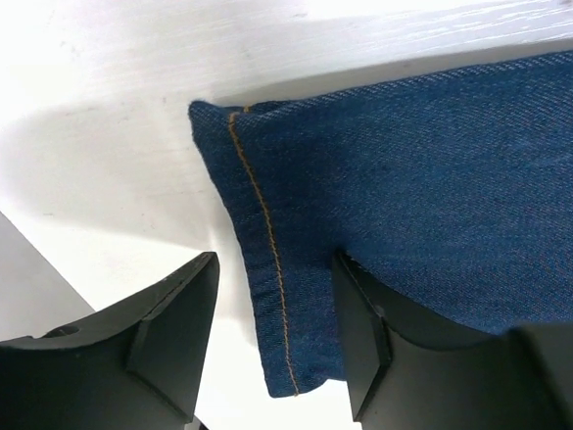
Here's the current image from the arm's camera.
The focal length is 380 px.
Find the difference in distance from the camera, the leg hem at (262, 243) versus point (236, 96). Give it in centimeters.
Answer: 3.5 cm
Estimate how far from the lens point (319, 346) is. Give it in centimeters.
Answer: 19.4 cm
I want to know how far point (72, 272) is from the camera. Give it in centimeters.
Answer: 18.4 cm
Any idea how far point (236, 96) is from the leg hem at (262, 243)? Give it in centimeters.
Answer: 5.9 cm
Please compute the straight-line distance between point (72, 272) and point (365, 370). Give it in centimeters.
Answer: 15.5 cm
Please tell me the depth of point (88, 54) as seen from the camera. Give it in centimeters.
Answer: 11.2 cm
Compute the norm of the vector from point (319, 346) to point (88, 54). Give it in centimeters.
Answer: 16.0 cm
